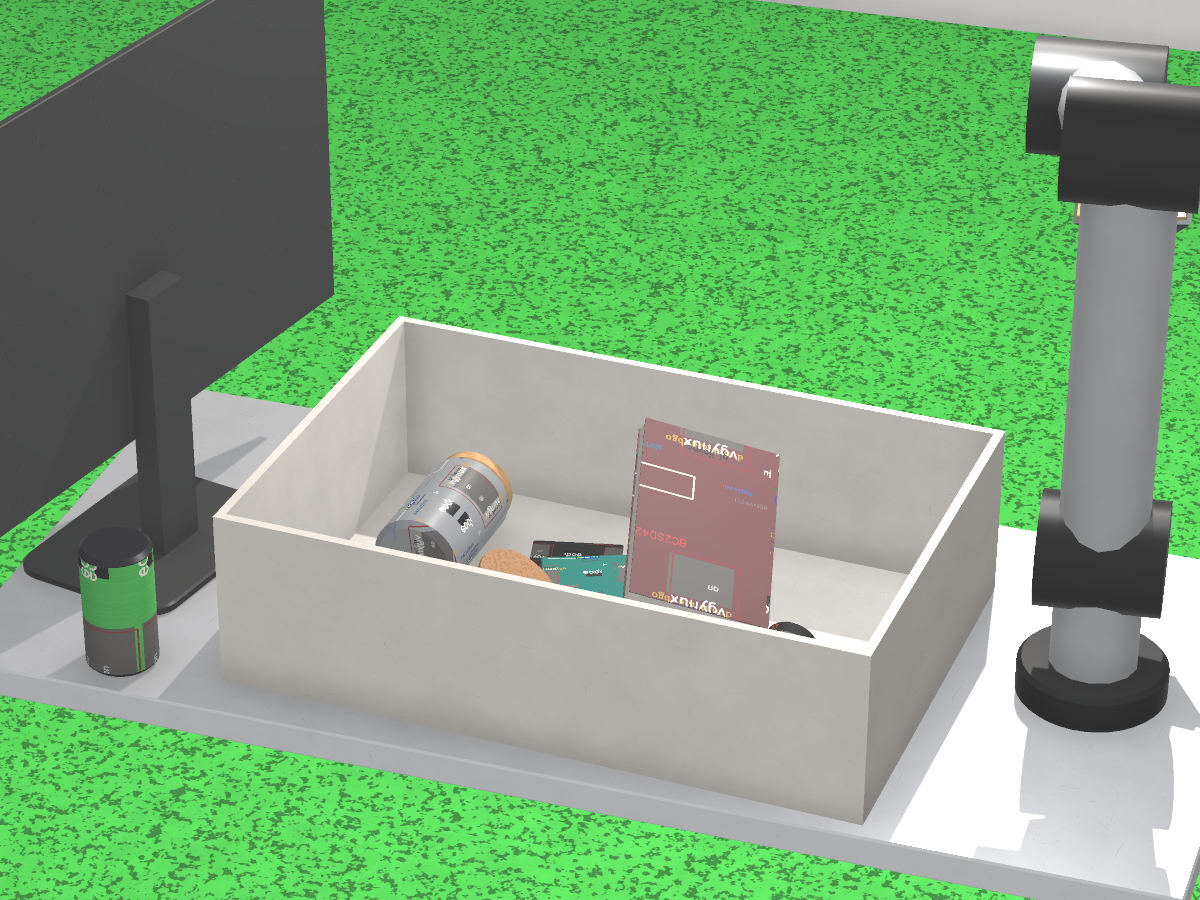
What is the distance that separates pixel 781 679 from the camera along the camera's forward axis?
10.167ft

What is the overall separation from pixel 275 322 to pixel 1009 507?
1.87 m

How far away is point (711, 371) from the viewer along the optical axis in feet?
18.30

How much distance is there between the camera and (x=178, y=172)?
3392mm

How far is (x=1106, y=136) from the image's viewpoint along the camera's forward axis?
2945mm

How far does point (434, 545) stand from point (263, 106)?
450 mm

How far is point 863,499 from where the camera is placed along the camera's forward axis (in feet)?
11.35

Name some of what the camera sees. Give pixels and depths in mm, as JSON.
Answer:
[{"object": "monitor", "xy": [156, 266], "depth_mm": 3400}, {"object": "can", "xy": [118, 601], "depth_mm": 3286}]

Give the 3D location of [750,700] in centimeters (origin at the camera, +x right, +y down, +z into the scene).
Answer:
(12.6, 21.0, 312.1)

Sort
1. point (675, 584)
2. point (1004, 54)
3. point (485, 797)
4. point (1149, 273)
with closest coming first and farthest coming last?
1. point (1149, 273)
2. point (675, 584)
3. point (485, 797)
4. point (1004, 54)

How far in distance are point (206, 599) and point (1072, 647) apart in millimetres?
799

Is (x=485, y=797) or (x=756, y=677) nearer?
(x=756, y=677)

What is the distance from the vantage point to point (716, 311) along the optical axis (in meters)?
5.75

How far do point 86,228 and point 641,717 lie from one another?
656 mm

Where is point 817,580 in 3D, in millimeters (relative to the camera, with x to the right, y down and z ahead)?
(203, 122, 3470)

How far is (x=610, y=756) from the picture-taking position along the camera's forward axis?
320.5 centimetres

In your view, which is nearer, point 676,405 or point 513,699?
point 513,699

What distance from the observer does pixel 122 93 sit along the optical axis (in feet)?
10.77
